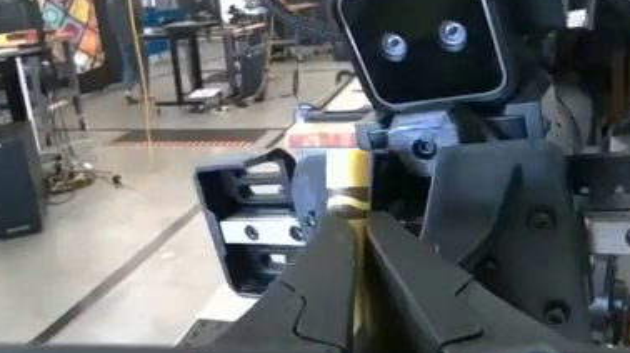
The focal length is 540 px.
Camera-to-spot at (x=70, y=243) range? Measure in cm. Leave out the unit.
302
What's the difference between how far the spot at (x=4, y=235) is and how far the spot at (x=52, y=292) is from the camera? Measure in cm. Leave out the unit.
65
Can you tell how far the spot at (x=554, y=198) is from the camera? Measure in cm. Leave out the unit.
13
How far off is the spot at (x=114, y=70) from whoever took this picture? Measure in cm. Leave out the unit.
556
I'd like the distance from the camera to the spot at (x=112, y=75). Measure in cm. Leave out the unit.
557
